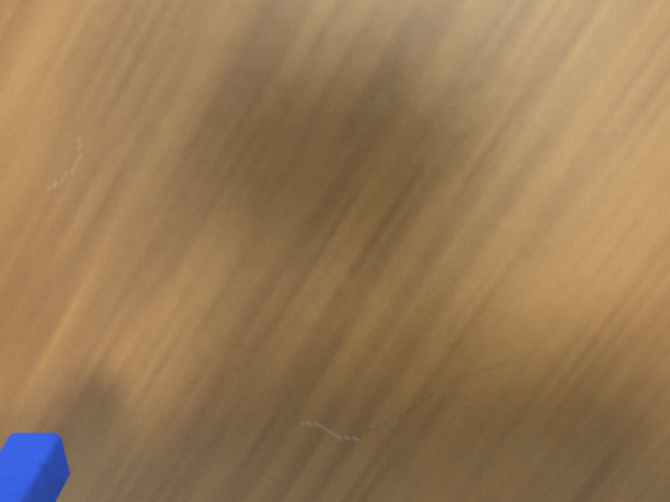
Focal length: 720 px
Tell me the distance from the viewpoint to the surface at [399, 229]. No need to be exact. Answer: 11cm
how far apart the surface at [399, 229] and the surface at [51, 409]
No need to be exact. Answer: 7cm
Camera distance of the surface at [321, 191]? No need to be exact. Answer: 11cm
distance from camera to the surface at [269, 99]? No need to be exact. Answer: 11cm
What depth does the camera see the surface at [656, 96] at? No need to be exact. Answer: 11cm
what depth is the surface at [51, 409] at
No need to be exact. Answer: 12cm
